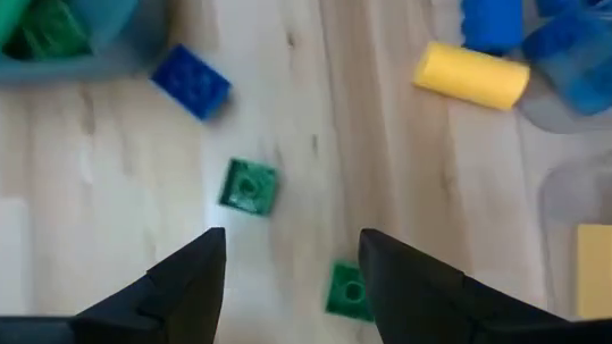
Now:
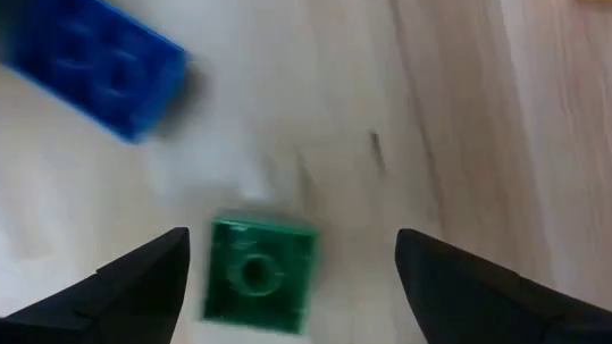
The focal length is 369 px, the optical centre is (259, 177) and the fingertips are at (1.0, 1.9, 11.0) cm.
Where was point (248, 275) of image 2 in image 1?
[242, 186]
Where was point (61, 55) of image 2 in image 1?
[174, 78]
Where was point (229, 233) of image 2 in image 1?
[239, 163]
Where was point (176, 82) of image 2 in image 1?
[224, 96]
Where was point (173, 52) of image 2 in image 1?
[225, 83]
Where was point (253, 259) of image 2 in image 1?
[247, 176]
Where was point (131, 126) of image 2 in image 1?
[201, 113]
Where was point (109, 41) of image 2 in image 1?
[197, 75]
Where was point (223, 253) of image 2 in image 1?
[232, 175]
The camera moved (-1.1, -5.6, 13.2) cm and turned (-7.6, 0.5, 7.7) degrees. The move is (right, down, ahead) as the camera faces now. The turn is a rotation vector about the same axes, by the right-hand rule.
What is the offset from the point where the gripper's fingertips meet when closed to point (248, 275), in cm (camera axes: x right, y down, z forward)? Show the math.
In image 1: (242, 186)
Lens distortion: small
Corrected for the turn = (242, 186) rotated by (7.6, -0.5, -7.7) degrees = (237, 139)
Parallax in y = 139 - 275 = -136 px
Pixels from centre = 139 - 177 = -38 px
Depth = (focal length * move down - pixels from centre * move ahead) / parallax = (369 * (-5.6) - (-38) * 13.2) / (-136) = (-2066.4 - (-501.6)) / (-136) = -1564.8 / (-136) = 11.5 cm
Right of the camera = (x - centre x) * depth / focal length = (248 - 259) * 11.5 / 369 = -0.3 cm
Down from the camera = (y - centre y) * depth / focal length = (275 - 177) * 11.5 / 369 = 3.1 cm
Offset = (right, down, depth) - fingertips = (-0.3, 3.1, 11.5) - (1.0, 1.9, 11.0) = (-1.3, 1.2, 0.5) cm
Between the fingers? maybe
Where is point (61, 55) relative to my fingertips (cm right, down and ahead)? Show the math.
In image 1: (174, 78)
Lens distortion: small
Corrected for the turn = (174, 78) rotated by (7.6, -0.5, -7.7) degrees = (150, 37)
Parallax in x = 150 - 61 = 89 px
Pixels from centre = 150 - 259 = -109 px
Depth = (focal length * move right - pixels from centre * move ahead) / parallax = (369 * (-1.1) - (-109) * 13.2) / 89 = (-405.9 - (-1438.8)) / 89 = 1032.9 / 89 = 11.6 cm
Right of the camera = (x - centre x) * depth / focal length = (61 - 259) * 11.6 / 369 = -6.2 cm
Down from the camera = (y - centre y) * depth / focal length = (55 - 177) * 11.6 / 369 = -3.8 cm
Offset = (right, down, depth) - fingertips = (-6.2, -3.8, 11.6) - (1.0, 1.9, 11.0) = (-7.2, -5.7, 0.6) cm
Between the fingers? no
